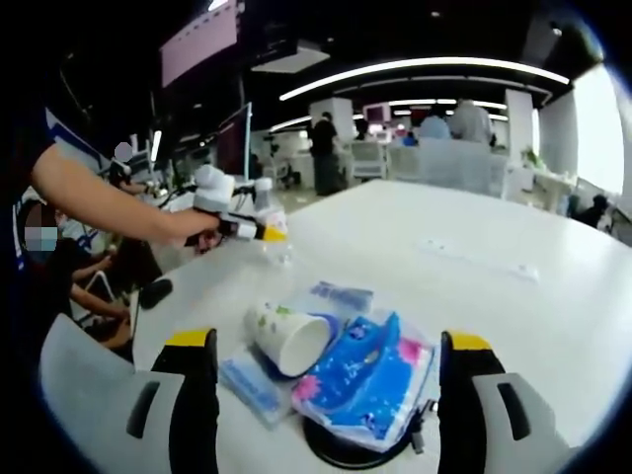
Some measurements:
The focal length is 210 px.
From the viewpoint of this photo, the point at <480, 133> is 1.635 m away.
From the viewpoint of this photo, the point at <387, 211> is 0.635 m away.
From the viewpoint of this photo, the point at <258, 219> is 0.389 m away.
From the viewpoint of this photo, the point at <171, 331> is 0.267 m away.
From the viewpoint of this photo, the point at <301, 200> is 3.850 m away.
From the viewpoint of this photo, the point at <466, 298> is 0.266 m away.
